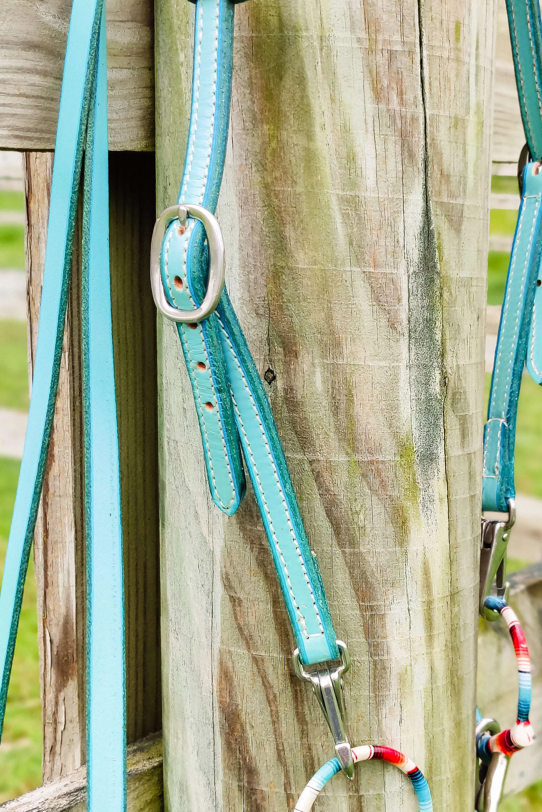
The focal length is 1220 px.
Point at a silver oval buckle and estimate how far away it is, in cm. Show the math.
Location: (213, 263)
Edge pixels: (189, 204), (189, 322)
Span in pixels = 322 − 204 = 118 px
True span ≈ 5.3 cm
Distance = focal length × true span / span in pixels = 1220 × 5.3 / 118 = 54.8 cm
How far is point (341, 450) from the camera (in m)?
0.608
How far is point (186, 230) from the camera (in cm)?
54.4
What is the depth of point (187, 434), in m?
0.627
